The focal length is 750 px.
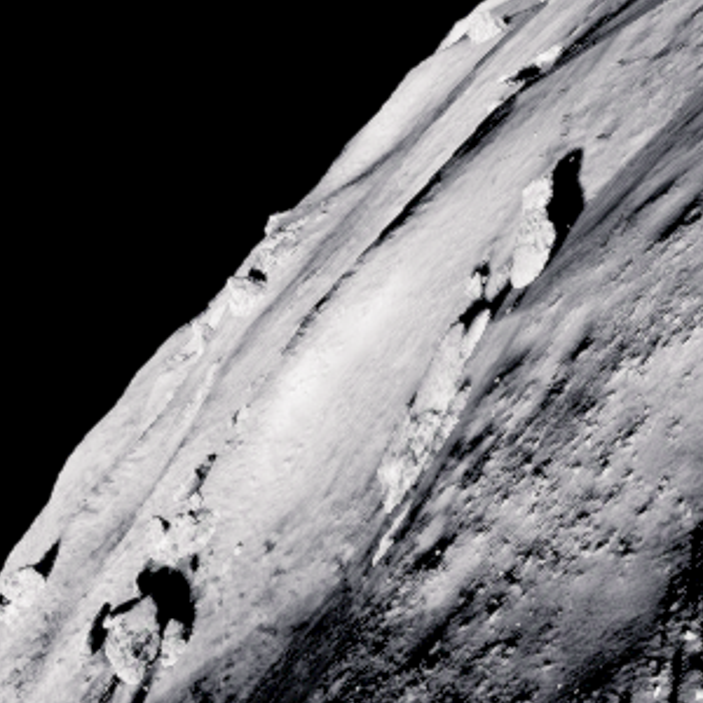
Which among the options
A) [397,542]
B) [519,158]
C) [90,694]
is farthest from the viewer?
[90,694]

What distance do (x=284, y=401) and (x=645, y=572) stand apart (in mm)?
15206

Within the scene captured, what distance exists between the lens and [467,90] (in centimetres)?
3466

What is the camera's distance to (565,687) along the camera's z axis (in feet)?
14.0

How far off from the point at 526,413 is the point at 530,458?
0.61m

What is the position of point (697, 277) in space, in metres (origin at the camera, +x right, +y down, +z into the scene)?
(2.56, -0.56, 5.55)

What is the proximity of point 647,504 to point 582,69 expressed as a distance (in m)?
10.9

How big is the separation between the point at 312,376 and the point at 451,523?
1166cm

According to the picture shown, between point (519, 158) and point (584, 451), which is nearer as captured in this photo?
point (584, 451)

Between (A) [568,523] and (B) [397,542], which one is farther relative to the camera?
(B) [397,542]

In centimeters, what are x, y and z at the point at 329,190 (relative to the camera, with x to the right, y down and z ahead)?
(-203, -1508, 6887)

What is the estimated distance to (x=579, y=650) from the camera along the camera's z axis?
4.39 metres

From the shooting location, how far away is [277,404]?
19447mm

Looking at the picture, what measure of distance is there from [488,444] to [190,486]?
15.2m

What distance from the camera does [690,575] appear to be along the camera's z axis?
4.01 m

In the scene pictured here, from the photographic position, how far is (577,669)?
430cm

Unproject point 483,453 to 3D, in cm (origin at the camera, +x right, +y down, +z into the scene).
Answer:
(126, 95, 720)

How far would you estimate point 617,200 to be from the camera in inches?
342

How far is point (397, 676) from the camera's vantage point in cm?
624

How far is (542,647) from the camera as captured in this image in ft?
15.5

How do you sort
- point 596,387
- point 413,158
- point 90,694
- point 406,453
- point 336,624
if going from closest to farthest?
point 596,387, point 336,624, point 406,453, point 90,694, point 413,158

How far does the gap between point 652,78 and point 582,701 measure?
950cm

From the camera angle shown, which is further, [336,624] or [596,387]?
[336,624]
